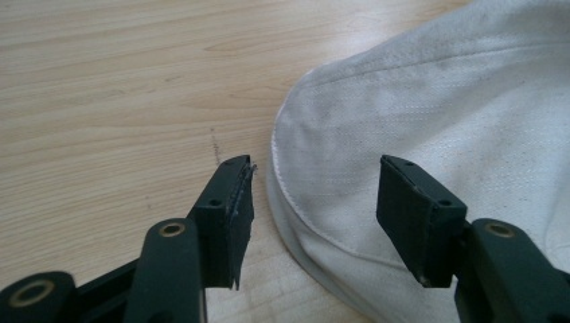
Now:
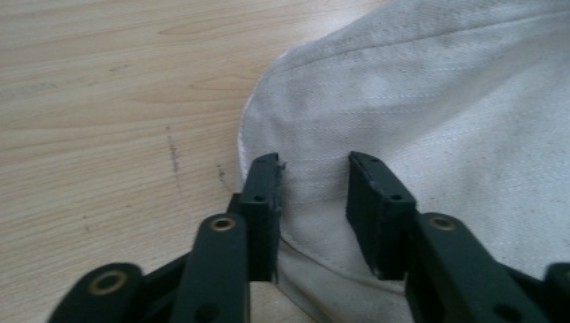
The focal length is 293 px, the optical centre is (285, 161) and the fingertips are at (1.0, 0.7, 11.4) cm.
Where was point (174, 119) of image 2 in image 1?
[217, 122]
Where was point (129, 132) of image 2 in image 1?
[181, 132]
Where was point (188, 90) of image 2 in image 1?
[229, 99]
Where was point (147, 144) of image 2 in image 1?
[195, 142]
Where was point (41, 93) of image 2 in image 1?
[112, 98]
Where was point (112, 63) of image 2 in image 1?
[167, 75]
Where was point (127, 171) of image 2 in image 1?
[179, 163]
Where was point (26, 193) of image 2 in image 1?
[103, 176]
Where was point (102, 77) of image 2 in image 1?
[159, 86]
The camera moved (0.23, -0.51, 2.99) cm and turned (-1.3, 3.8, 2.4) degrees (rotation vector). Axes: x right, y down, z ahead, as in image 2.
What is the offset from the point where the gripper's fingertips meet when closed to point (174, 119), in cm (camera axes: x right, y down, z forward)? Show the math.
Same point in image 1: (217, 122)
Lens distortion: small
With the camera's turn undone = (217, 122) rotated by (1.3, -3.8, -2.4) degrees = (194, 118)
Disparity in x = 194 − 174 = 20 px
Pixels from centre = 194 − 285 = -91 px
Depth = (focal length × move right − pixels from centre × move ahead) / disparity = (293 × 0.23 − (-91) × 2.99) / 20 = (67.39 − (-272.09)) / 20 = 339.48 / 20 = 17.0 cm
Right of the camera = (x − centre x) × depth / focal length = (174 − 285) × 17.0 / 293 = -6.4 cm
Down from the camera = (y − centre y) × depth / focal length = (119 − 161) × 17.0 / 293 = -2.4 cm
Offset = (right, down, depth) − fingertips = (-6.4, -2.4, 17.0) − (1.0, 0.7, 11.4) = (-7.4, -3.1, 5.6) cm
Would closing now pinch that exact spot? no
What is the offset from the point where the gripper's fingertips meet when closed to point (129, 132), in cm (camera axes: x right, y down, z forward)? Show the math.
Same point in image 1: (181, 132)
Lens distortion: small
With the camera's turn undone = (181, 132) rotated by (1.3, -3.8, -2.4) degrees = (157, 129)
Disparity in x = 157 − 129 = 28 px
Pixels from centre = 157 − 285 = -128 px
Depth = (focal length × move right − pixels from centre × move ahead) / disparity = (293 × 0.23 − (-128) × 2.99) / 28 = (67.39 − (-382.72)) / 28 = 450.11 / 28 = 16.1 cm
Right of the camera = (x − centre x) × depth / focal length = (129 − 285) × 16.1 / 293 = -8.6 cm
Down from the camera = (y − centre y) × depth / focal length = (132 − 161) × 16.1 / 293 = -1.6 cm
Offset = (right, down, depth) − fingertips = (-8.6, -1.6, 16.1) − (1.0, 0.7, 11.4) = (-9.6, -2.3, 4.7) cm
Would closing now pinch that exact spot? no
